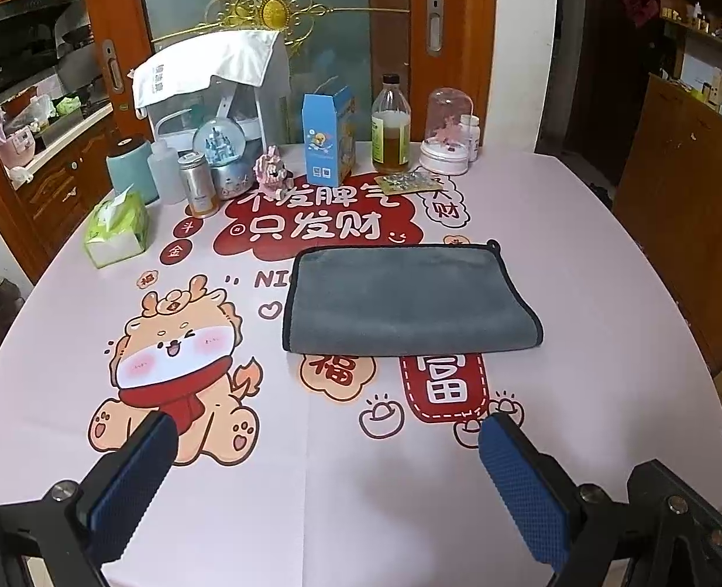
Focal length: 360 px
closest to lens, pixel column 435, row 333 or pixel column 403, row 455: pixel column 403, row 455
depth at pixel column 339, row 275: 469 millimetres
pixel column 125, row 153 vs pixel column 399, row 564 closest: pixel column 399, row 564
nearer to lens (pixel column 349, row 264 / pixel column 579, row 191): pixel column 349, row 264
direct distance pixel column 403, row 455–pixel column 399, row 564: 106 millimetres
